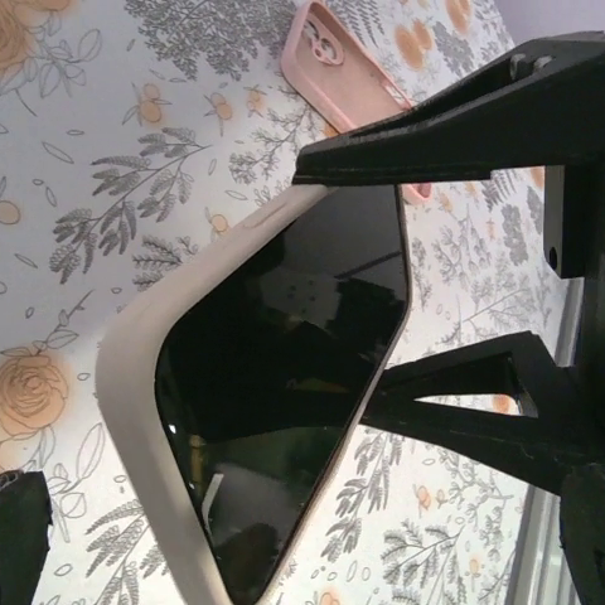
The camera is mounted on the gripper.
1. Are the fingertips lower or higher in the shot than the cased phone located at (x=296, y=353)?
In the shot, the fingertips appear lower than the cased phone located at (x=296, y=353).
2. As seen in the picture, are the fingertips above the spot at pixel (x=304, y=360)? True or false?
False.
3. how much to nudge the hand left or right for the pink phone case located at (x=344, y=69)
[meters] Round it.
Compared with the fingertips, the pink phone case located at (x=344, y=69) sits off to the side by 0.03 meters right.
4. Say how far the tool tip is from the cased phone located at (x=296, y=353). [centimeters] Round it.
The distance separating the cased phone located at (x=296, y=353) from the fingertips is 6 centimeters.
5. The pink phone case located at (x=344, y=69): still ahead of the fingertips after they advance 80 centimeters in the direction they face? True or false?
False.
